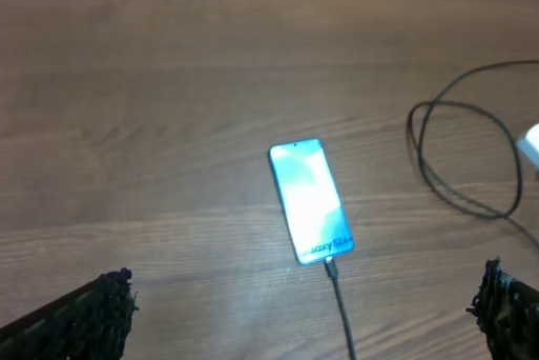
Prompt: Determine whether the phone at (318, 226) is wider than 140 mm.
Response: no

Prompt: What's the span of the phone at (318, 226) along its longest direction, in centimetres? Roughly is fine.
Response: I'd guess 16 cm.

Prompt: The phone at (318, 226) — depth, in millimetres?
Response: It's roughly 431 mm from the lens.

